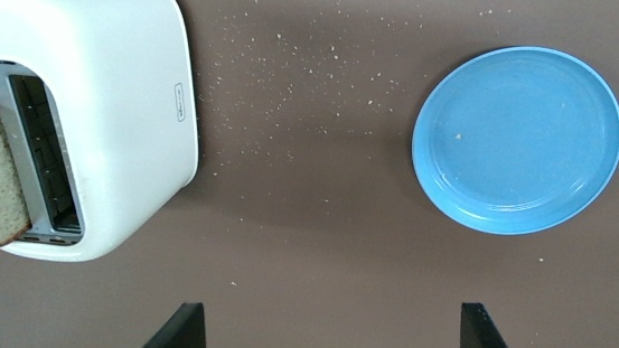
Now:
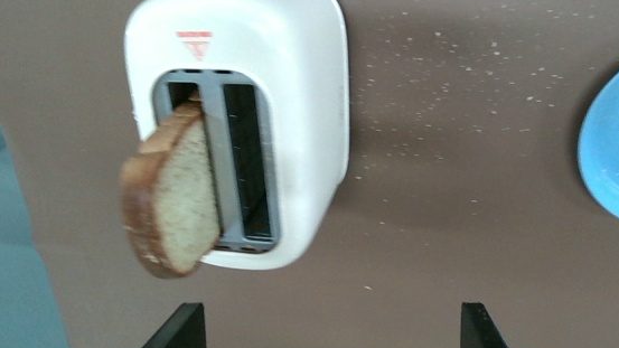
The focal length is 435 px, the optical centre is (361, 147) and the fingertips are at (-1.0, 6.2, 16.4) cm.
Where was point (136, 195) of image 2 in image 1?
out of view
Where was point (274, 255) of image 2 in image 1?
[81, 247]
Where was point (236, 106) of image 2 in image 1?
[28, 98]
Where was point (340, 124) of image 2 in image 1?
[180, 121]
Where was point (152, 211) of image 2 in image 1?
out of view
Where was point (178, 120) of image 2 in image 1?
out of view
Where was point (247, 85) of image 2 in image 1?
[33, 77]
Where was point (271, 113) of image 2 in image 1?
[57, 106]
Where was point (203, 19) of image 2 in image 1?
out of view
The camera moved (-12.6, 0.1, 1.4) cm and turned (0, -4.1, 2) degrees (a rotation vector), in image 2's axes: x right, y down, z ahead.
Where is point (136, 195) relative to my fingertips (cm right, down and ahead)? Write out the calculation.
In image 1: out of view, so can't triangulate
Estimated depth ~ 25.8 cm
Right of the camera ~ -13.5 cm
Down from the camera ~ 2.8 cm
From the fingertips = (right, down, depth) - fingertips = (-13.5, 2.8, 25.8) - (-1.0, 6.2, 16.4) = (-12.5, -3.4, 9.4) cm
Between the fingers? no
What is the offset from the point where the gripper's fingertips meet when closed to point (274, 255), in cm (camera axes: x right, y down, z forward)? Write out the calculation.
In image 1: (81, 247)
Lens distortion: small
Without the rotation = (81, 247) rotated by (0, 4.1, -2) degrees = (127, 252)
Parallax in x = 127 - 274 = -147 px
Pixels from centre = 127 - 361 = -234 px
Depth = (focal length * move right - pixels from centre * move ahead) / parallax = (435 * (-12.6) - (-234) * 1.4) / (-147) = (-5481 - (-327.6)) / (-147) = -5153.4 / (-147) = 35.1 cm
Right of the camera = (x - centre x) * depth / focal length = (274 - 361) * 35.1 / 435 = -7.0 cm
Down from the camera = (y - centre y) * depth / focal length = (255 - 147) * 35.1 / 435 = 8.7 cm
From the fingertips = (right, down, depth) - fingertips = (-7.0, 8.7, 35.1) - (-1.0, 6.2, 16.4) = (-6.0, 2.5, 18.7) cm
Between the fingers? no
